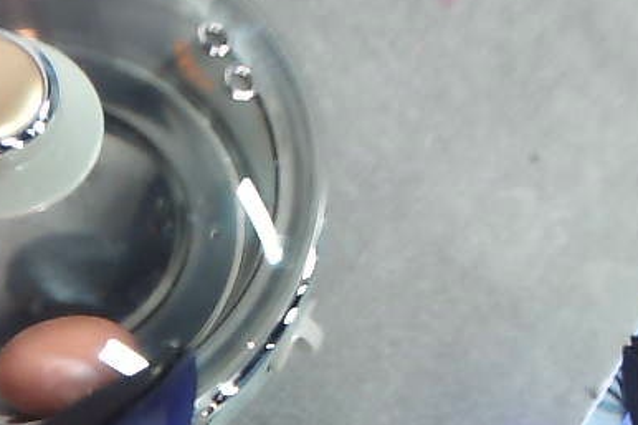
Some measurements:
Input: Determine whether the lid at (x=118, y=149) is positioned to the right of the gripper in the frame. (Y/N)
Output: N
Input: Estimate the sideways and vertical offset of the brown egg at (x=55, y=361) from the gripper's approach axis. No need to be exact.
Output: You'd move 6 in to the left and 4 in down.
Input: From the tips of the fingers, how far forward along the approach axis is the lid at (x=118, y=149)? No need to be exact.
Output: 11 in in the pointing direction.
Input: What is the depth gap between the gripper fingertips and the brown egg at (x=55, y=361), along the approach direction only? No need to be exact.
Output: About 7 in along the axis.
